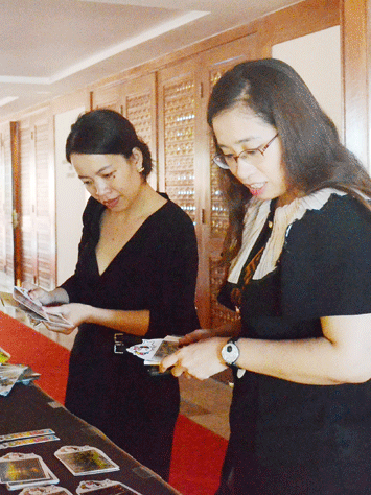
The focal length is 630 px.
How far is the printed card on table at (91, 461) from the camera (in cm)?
143.9
